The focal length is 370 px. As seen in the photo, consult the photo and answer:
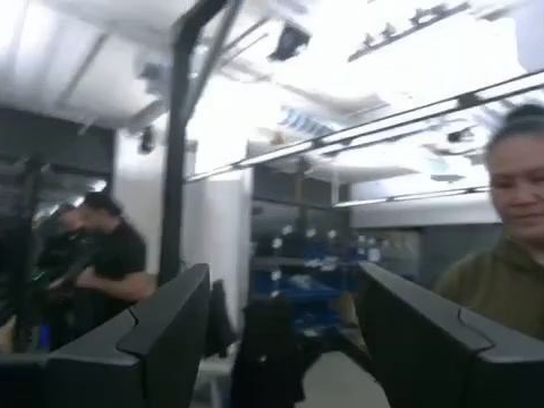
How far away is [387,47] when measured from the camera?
7.764 ft

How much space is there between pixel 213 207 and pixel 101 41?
83.24 inches

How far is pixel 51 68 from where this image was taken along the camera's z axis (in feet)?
11.232

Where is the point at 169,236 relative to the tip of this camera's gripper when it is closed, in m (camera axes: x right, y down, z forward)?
(-0.212, 0.045, 0.622)

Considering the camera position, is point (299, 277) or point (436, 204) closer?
point (299, 277)

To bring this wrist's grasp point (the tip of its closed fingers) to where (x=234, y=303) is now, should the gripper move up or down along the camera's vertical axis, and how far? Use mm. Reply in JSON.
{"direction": "down", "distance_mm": 1087}

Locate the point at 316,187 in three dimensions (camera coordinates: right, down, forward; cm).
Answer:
(70.0, -25.9, 590.0)

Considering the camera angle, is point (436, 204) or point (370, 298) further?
point (436, 204)

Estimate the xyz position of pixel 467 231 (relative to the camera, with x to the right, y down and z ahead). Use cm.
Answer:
(296.6, 42.5, 572.7)

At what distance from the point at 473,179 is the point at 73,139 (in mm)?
5327

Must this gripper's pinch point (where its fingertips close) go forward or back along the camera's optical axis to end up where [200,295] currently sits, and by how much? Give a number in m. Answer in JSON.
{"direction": "back", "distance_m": 0.023}

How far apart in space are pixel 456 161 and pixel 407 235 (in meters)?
1.455

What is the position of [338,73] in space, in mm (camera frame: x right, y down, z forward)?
(589, -1173, 3336)

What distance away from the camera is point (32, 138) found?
432.2 centimetres

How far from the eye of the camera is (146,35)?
2845mm

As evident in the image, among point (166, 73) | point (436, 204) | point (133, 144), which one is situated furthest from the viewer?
point (436, 204)

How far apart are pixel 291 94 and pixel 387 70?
126.3 cm

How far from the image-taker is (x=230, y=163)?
4204 millimetres

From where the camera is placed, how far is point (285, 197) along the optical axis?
5529mm

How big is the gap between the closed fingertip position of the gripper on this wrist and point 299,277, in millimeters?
5175

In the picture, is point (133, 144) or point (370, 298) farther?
point (133, 144)

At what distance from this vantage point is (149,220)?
475.3cm

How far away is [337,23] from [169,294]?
2557 mm

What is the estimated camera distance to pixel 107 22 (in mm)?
2707

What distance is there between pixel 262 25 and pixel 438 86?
4.633 feet

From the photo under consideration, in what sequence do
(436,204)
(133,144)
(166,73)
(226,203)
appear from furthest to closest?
1. (436,204)
2. (133,144)
3. (226,203)
4. (166,73)

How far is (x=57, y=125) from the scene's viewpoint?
14.887 ft
